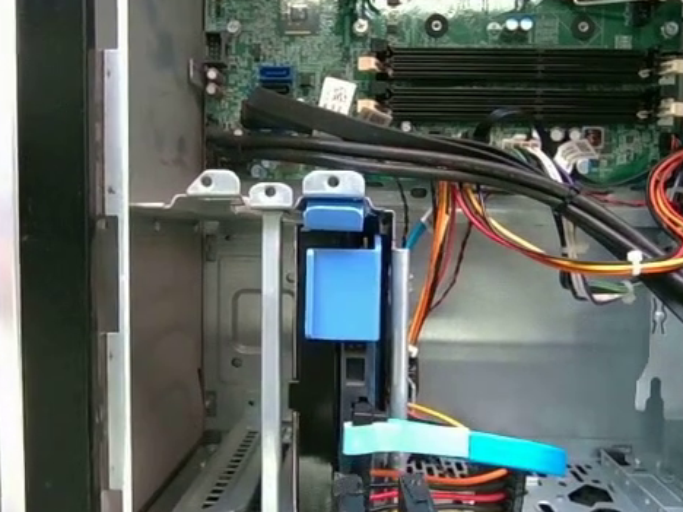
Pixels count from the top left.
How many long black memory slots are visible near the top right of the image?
There are two long black memory slots visible.
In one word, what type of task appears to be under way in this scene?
Disassembly
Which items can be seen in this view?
The view shows a green circuit board, black memory slots, bundled cables, coloured wires, blue plastic parts and a metal chassis.
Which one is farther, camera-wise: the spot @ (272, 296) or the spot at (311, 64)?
The spot at (311, 64) is more distant.
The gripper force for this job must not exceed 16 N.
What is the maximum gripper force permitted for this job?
The maximum permitted gripper force is 16 N.
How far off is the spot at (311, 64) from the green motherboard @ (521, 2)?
They're about 11.3 centimetres apart.
